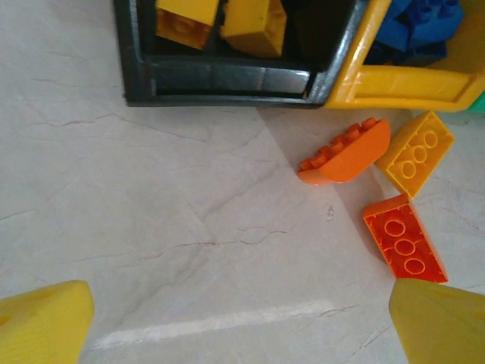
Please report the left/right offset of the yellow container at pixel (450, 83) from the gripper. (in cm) Approximately 14.4 cm to the right.
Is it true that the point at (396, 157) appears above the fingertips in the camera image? Yes.
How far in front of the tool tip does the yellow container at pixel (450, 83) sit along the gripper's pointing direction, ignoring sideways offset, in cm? Something like 14.1 cm.
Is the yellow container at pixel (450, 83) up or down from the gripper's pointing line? It's up in the gripper's frame.
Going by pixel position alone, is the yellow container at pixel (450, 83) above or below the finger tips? The yellow container at pixel (450, 83) appears above the finger tips in the shot.
